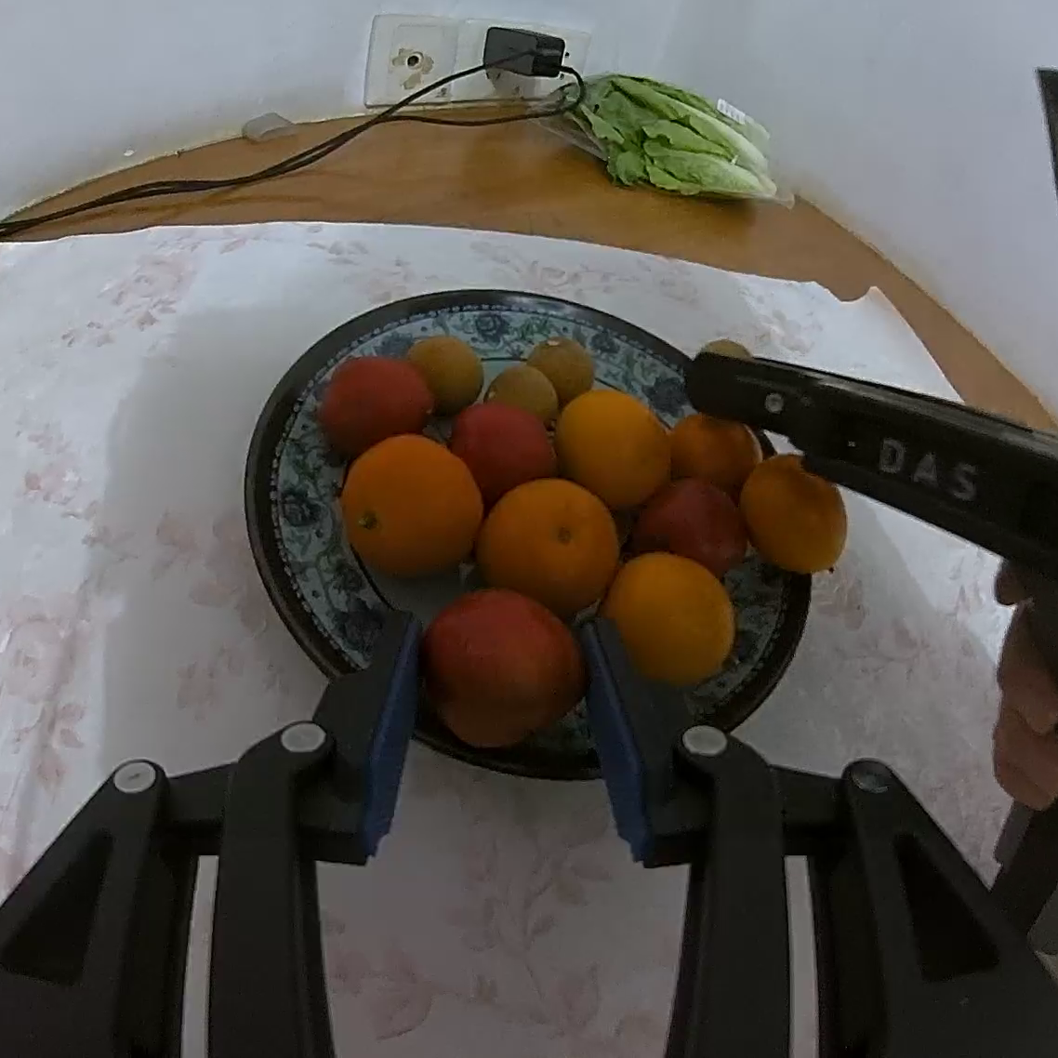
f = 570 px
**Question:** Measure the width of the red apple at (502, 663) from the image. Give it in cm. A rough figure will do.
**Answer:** approximately 3 cm

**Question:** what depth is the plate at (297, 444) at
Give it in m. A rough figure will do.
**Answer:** approximately 0.16 m

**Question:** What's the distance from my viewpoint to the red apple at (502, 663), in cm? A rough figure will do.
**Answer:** approximately 10 cm

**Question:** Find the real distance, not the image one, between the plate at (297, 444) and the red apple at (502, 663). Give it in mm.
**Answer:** approximately 93 mm

